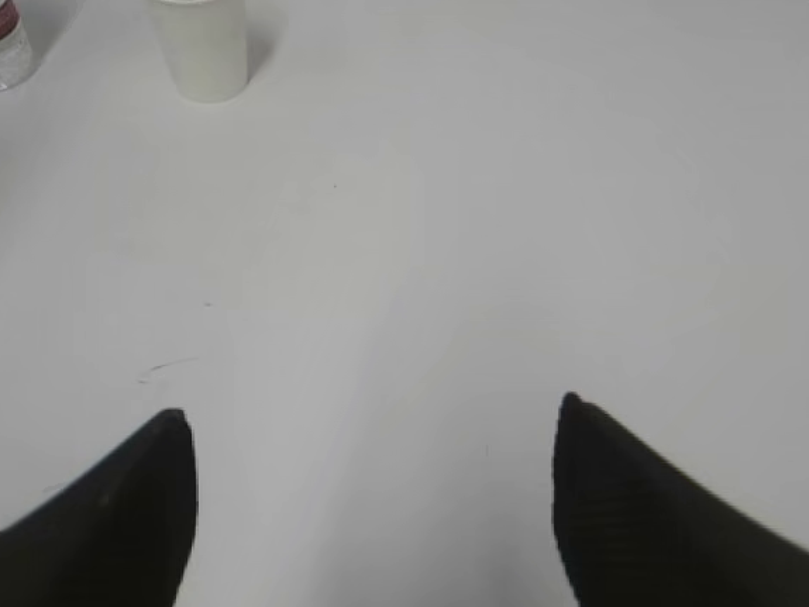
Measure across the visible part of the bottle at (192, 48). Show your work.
Actual size ≈ 5.4 cm
Opposite edges: (162, 48), (245, 48)
Apparent size = 245 - 162 = 83 px
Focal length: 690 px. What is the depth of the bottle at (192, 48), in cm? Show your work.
Distance = focal length · actual size / apparent size = 690 · 5.4 / 83 = 44.9 cm
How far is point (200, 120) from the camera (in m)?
0.484
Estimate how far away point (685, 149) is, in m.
0.491
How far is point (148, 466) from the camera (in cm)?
9.7
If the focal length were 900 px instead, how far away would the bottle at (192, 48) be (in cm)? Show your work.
Distance = focal length · actual size / apparent size = 900 · 5.4 / 83 = 58.6 cm
